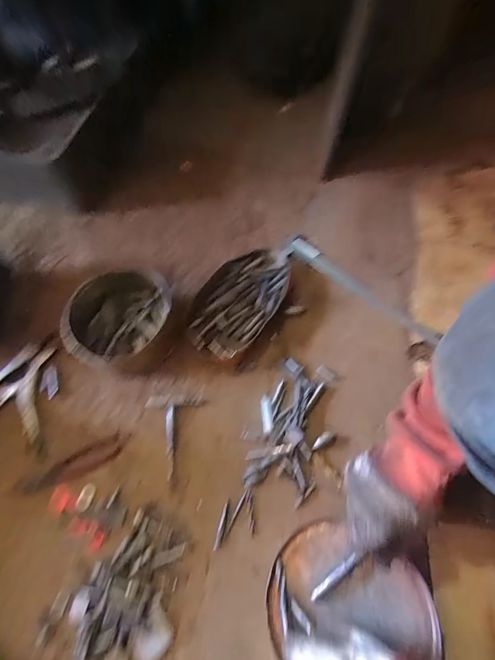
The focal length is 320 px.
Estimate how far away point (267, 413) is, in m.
0.536
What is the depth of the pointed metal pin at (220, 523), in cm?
48.2
